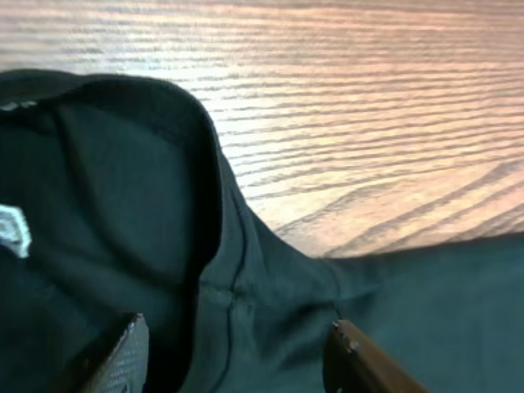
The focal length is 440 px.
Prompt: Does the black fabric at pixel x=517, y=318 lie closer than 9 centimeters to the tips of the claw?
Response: No.

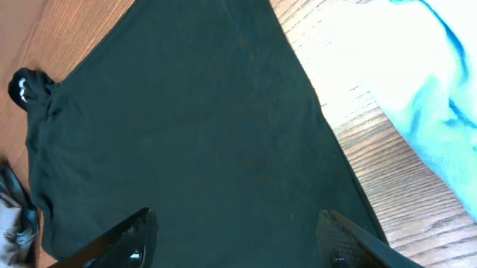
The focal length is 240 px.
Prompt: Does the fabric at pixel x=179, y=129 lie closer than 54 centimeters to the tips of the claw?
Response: Yes.

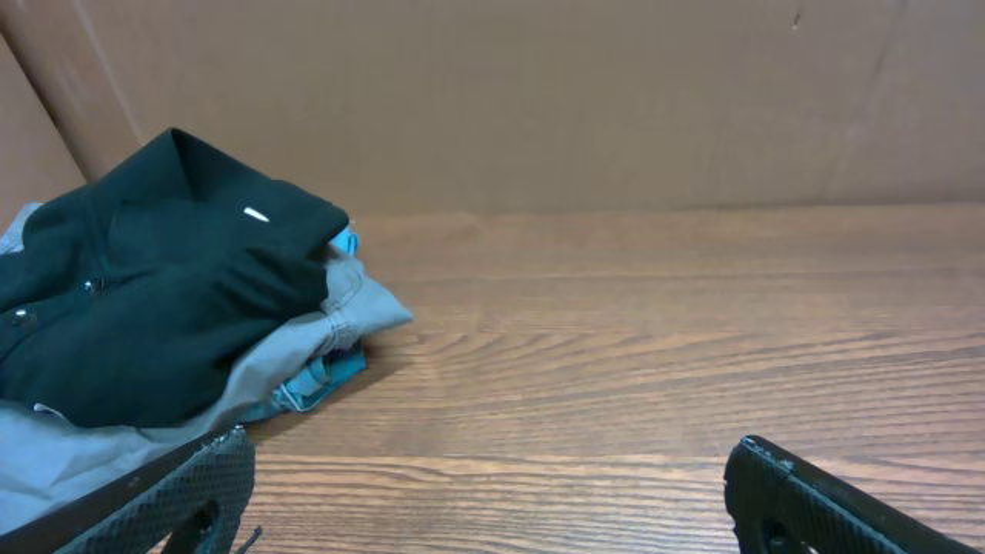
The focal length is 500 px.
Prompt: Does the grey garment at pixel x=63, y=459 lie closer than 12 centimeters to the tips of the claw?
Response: No.

